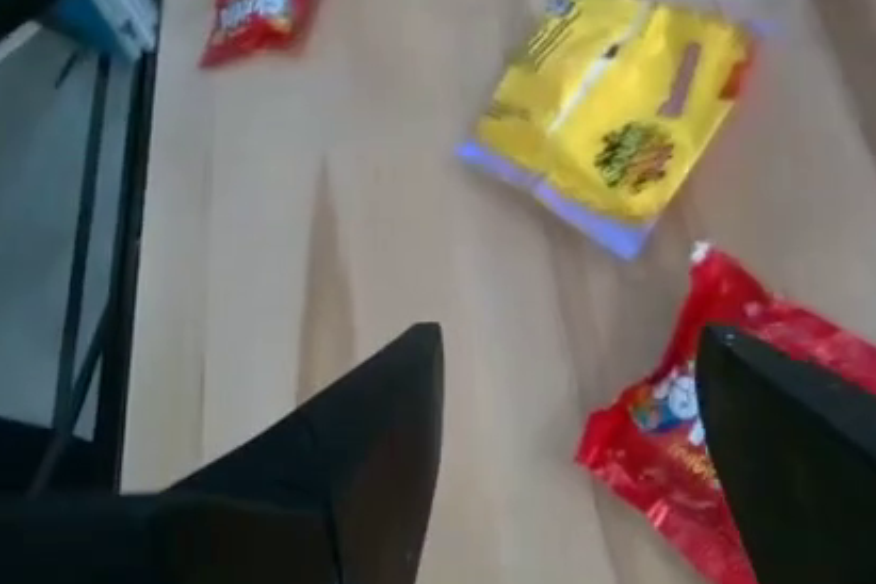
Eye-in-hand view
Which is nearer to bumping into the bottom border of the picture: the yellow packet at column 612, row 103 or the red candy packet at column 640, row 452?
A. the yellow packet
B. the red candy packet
B
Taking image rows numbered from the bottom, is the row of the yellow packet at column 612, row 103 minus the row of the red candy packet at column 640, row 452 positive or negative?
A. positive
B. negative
A
